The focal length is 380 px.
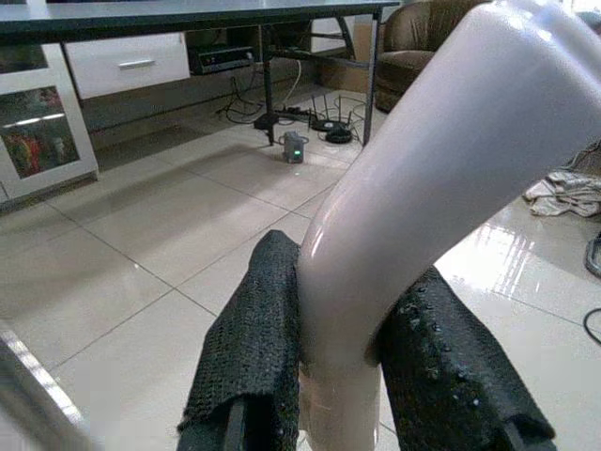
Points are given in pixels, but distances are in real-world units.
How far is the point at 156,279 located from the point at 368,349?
101.9 centimetres

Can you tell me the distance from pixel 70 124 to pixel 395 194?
158.2cm

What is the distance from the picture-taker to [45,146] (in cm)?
132.0

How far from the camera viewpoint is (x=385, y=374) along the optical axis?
72mm

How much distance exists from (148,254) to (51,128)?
0.637m

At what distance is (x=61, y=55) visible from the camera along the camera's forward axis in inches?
49.62

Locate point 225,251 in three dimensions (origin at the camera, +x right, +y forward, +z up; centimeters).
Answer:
(-21.6, 111.1, -8.3)

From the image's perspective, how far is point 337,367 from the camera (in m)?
0.078

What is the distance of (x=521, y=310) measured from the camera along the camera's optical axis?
36.06 inches

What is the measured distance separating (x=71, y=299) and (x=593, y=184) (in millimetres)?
1605

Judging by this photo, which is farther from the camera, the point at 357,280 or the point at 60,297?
the point at 60,297

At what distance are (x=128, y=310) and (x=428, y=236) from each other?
38.56 inches

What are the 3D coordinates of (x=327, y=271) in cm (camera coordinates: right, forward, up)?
(0.5, 6.9, -0.9)

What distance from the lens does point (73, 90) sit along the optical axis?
133.1 centimetres

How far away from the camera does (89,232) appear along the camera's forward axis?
1.194m

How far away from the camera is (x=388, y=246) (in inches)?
2.48

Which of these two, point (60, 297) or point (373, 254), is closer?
point (373, 254)

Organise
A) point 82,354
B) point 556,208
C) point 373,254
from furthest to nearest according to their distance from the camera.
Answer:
point 556,208 → point 82,354 → point 373,254

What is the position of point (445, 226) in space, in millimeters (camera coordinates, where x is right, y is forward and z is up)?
(23, 61, -1)

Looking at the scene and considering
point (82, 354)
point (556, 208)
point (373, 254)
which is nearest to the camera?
point (373, 254)

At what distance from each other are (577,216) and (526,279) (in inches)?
18.01

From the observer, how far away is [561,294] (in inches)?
37.83

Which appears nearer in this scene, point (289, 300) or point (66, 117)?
point (289, 300)
